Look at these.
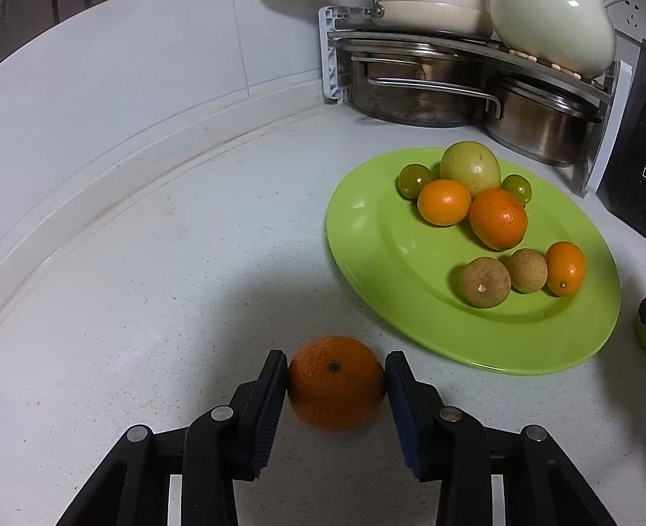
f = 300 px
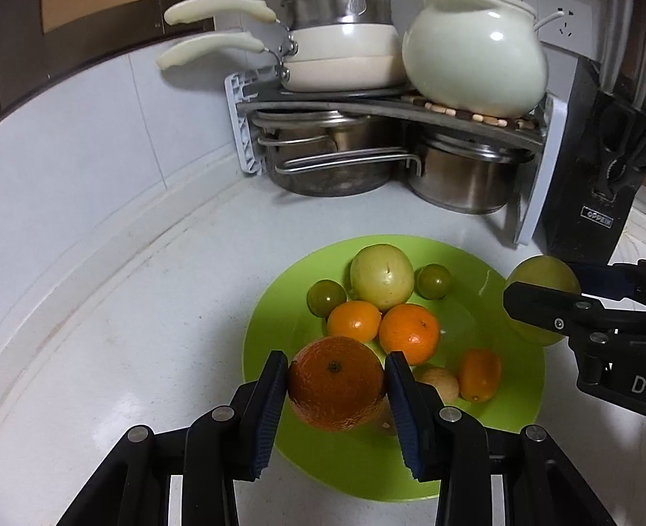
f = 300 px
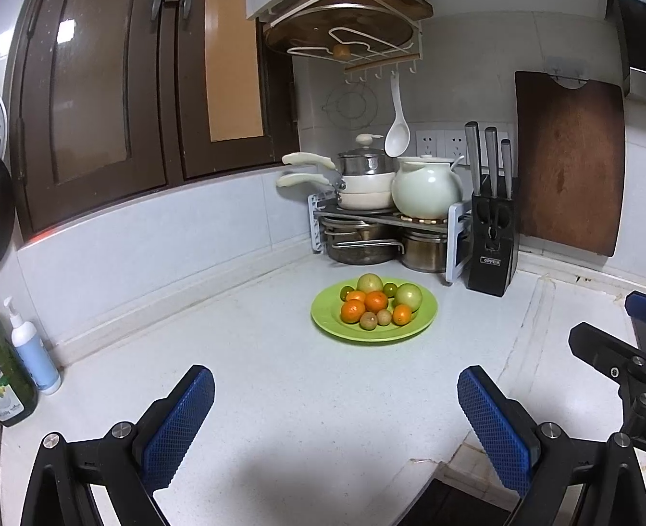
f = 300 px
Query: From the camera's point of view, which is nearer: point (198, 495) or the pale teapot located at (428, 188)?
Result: Point (198, 495)
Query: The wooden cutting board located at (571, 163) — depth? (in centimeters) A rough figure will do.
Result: Approx. 44 cm
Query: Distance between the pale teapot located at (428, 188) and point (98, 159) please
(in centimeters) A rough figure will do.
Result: Approx. 69 cm
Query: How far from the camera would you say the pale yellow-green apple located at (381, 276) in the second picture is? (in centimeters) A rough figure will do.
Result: Approx. 20 cm
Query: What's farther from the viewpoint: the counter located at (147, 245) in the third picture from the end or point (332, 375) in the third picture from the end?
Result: The counter located at (147, 245) in the third picture from the end
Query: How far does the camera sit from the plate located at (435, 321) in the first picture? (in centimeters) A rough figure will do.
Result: Approx. 13 cm
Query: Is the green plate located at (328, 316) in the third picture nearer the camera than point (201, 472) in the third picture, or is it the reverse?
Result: Point (201, 472) in the third picture
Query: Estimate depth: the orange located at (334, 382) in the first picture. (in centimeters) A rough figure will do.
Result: Approx. 10 cm
